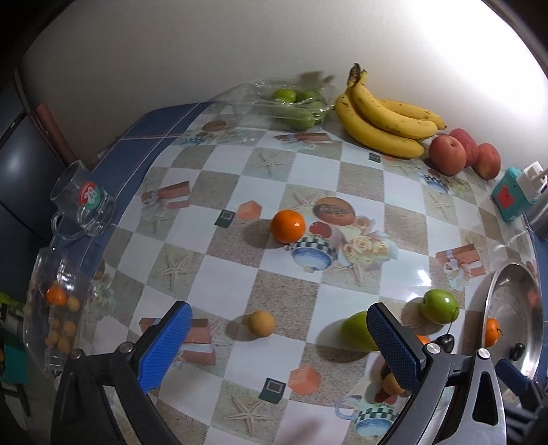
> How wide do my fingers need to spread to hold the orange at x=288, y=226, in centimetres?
I'd estimate 3.5 cm.
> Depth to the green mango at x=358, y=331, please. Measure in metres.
Approximately 0.157 m.
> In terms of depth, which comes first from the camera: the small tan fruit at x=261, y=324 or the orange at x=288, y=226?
The nearer one is the small tan fruit.
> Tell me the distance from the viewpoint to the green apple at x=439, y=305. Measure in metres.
It's roughly 0.154 m from the lens.
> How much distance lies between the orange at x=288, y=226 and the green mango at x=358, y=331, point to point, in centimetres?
Approximately 11.9 cm.
